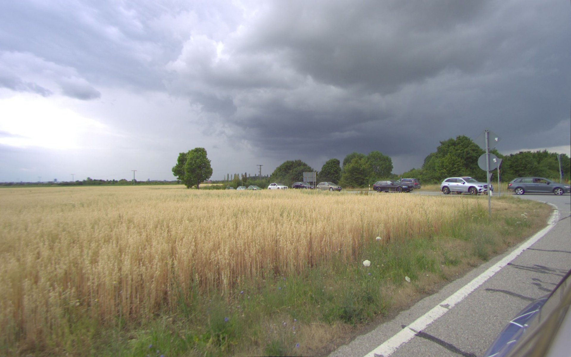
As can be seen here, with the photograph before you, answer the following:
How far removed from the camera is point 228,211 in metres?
5.98

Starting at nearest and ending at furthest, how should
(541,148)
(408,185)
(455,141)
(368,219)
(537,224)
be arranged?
1. (368,219)
2. (537,224)
3. (408,185)
4. (455,141)
5. (541,148)

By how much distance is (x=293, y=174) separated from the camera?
7340 centimetres

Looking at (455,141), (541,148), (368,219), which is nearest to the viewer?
(368,219)

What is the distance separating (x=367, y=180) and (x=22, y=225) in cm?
5745

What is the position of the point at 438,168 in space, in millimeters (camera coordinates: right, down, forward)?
(29235, -1237, 54899)

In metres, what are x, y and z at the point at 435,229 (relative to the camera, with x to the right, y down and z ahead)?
(4.19, 1.42, 8.03)

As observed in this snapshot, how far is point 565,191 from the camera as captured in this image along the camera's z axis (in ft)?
77.2

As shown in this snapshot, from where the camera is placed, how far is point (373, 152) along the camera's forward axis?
63744mm

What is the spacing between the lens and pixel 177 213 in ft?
17.5

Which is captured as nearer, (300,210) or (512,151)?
(300,210)

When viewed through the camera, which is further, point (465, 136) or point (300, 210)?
point (465, 136)

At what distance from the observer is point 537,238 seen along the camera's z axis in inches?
269

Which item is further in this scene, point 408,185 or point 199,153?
point 199,153

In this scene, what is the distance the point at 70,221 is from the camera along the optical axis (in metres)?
4.54

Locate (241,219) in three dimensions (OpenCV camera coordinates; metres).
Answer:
(-0.96, 1.01, 7.07)

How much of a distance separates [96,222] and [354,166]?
5621 cm

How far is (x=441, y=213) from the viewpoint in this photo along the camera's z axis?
878 centimetres

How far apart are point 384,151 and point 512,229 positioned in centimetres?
6098

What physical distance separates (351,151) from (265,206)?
67.2 metres

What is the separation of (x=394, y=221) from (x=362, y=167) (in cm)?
5182

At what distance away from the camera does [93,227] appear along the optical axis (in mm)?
4492

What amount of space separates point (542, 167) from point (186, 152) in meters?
67.6
